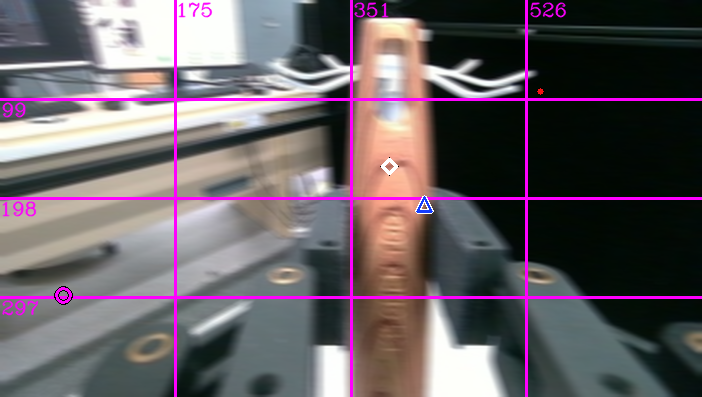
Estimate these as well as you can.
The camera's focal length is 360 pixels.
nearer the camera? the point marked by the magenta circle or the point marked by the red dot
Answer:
the point marked by the red dot
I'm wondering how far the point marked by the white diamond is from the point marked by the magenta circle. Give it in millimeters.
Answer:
1891mm
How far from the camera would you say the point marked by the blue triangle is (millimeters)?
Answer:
99mm
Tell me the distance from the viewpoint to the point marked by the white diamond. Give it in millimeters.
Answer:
97mm
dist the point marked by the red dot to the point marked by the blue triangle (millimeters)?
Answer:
1085mm
